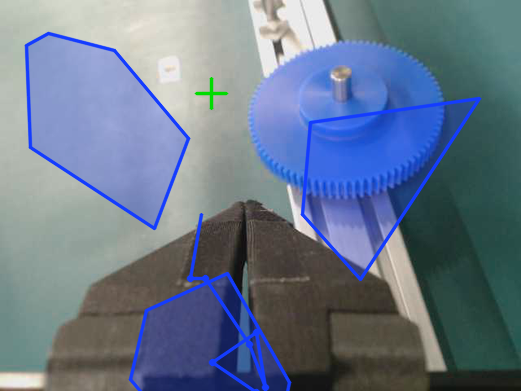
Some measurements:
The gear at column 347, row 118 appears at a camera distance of 31 centimetres.
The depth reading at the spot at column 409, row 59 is 34 centimetres.
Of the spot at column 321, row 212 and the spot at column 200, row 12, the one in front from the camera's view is the spot at column 321, row 212.
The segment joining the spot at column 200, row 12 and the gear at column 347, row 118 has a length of 24 centimetres.
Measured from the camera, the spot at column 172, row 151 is 40 centimetres away.
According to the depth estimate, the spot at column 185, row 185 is 38 centimetres from the camera.
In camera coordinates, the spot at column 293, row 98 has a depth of 34 centimetres.
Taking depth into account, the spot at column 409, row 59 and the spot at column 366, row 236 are 12 centimetres apart.
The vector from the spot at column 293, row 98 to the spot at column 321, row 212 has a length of 7 centimetres.
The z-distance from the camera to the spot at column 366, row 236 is 32 centimetres.
